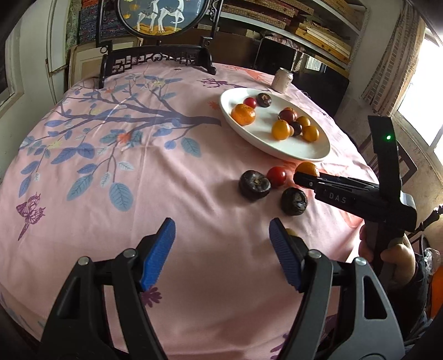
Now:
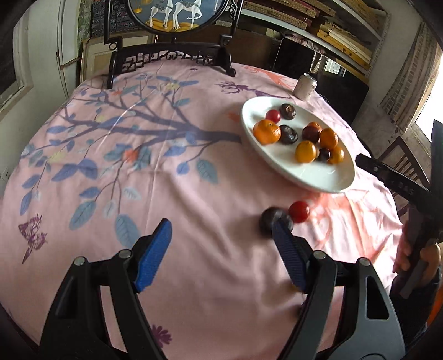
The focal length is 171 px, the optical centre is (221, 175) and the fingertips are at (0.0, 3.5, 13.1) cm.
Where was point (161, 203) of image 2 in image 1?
[151, 171]
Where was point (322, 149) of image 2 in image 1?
[296, 127]
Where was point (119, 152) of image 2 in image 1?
[113, 135]
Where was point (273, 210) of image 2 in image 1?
[250, 172]
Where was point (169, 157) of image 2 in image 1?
[158, 136]
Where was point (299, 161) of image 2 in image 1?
[275, 138]
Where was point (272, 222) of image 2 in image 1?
[250, 181]
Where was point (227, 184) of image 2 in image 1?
[209, 156]
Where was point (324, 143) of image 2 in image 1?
[298, 122]
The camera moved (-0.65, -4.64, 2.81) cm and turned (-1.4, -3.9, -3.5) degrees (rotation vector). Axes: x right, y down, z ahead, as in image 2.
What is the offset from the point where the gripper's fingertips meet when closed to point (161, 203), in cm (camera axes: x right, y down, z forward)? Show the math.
Match in image 1: (151, 171)
Lens distortion: small
With the camera's turn undone = (151, 171) rotated by (1.4, 3.9, 3.5) degrees = (165, 163)
Disparity in y = 163 - 203 = -40 px
Pixels from centre = 163 - 175 = -12 px
Depth = (focal length * move down - pixels from centre * move ahead) / disparity = (171 * (-4.64) - (-12) * 2.81) / (-40) = (-793.44 - (-33.72)) / (-40) = -759.72 / (-40) = 19.0 cm
Right of the camera ~ -7.0 cm
Down from the camera ~ 3.3 cm
From the fingertips = (right, down, depth) - fingertips = (-7.0, 3.3, 19.0) - (0.0, 3.5, 13.1) = (-7.0, -0.2, 5.9) cm
Between the fingers? no
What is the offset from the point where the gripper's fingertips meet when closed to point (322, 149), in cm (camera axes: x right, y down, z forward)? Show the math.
Match in image 1: (296, 127)
Lens distortion: significant, but it mostly cancels in the depth
With the camera's turn undone = (296, 127) rotated by (1.4, 3.9, 3.5) degrees = (314, 126)
Disparity in y = 126 - 149 = -23 px
Pixels from centre = 126 - 175 = -49 px
Depth = (focal length * move down - pixels from centre * move ahead) / disparity = (171 * (-4.64) - (-49) * 2.81) / (-23) = (-793.44 - (-137.69)) / (-23) = -655.75 / (-23) = 28.5 cm
Right of the camera ~ 19.4 cm
Down from the camera ~ -5.0 cm
From the fingertips = (right, down, depth) - fingertips = (19.4, -5.0, 28.5) - (0.0, 3.5, 13.1) = (19.4, -8.5, 15.4) cm
Between the fingers? no
